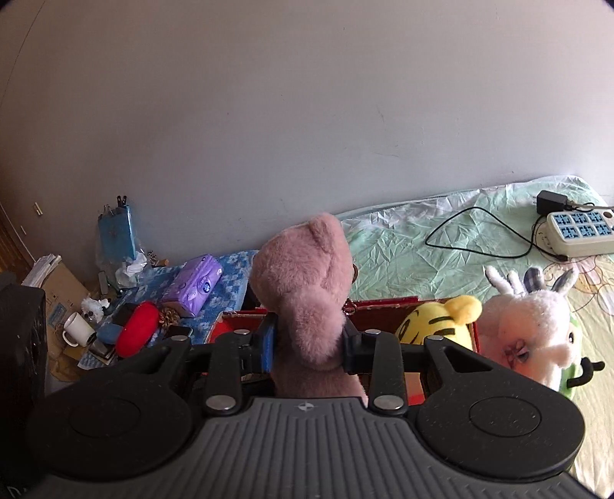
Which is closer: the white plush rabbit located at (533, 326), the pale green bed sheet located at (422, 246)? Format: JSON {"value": "white plush rabbit"}
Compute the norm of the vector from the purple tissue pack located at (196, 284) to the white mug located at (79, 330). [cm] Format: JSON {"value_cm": 50.3}
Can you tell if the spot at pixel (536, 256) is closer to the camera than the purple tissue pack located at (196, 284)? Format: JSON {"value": true}
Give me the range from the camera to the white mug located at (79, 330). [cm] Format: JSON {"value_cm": 66.4}
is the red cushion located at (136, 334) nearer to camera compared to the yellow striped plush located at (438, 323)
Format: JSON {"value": false}
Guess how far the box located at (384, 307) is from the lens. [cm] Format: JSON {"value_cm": 26.5}
